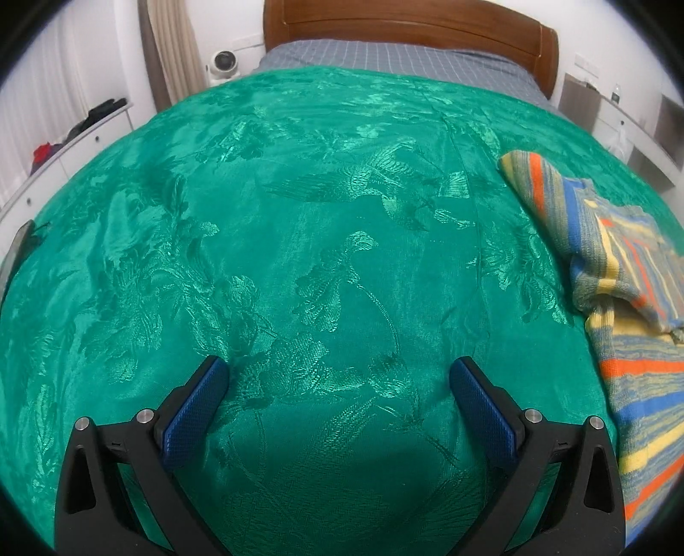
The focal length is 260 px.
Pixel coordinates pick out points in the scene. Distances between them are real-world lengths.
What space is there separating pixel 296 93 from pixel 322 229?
412 mm

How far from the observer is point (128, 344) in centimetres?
9.9

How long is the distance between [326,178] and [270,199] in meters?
0.043

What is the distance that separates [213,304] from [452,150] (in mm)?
240

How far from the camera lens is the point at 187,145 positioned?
22.8 cm

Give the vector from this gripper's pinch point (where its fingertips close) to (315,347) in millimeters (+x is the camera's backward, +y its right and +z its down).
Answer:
(30, -9, -10)

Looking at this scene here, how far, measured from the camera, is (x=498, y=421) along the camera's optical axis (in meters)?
0.061

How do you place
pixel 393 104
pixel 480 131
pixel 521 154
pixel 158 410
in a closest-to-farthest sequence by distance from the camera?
pixel 158 410 < pixel 521 154 < pixel 480 131 < pixel 393 104

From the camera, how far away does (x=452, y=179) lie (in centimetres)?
17.8

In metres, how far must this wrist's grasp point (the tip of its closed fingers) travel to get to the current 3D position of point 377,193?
0.102

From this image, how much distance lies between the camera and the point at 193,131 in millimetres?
260

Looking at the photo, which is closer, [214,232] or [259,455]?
[259,455]

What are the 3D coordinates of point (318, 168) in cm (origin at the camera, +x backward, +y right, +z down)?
(-18.2, -1.6, -8.6)

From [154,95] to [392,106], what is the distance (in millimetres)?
2038

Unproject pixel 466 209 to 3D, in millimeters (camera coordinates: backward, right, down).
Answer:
(-155, 84, -50)

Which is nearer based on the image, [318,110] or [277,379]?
[277,379]

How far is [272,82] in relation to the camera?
0.545m

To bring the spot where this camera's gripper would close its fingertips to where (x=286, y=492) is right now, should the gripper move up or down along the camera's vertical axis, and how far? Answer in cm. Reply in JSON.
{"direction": "down", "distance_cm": 3.6}

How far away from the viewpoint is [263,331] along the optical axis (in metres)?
0.106

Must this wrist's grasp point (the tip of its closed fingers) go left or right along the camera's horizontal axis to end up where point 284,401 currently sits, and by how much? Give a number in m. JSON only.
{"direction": "left", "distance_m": 0.020}

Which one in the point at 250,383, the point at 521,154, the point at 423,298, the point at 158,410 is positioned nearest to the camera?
the point at 158,410

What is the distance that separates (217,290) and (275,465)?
0.274 feet

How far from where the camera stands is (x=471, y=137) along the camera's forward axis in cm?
24.1

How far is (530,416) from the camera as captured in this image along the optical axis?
58 millimetres

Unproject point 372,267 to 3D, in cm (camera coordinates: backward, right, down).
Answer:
(-12.4, 1.6, -0.8)

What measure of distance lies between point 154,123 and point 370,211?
1.718 ft
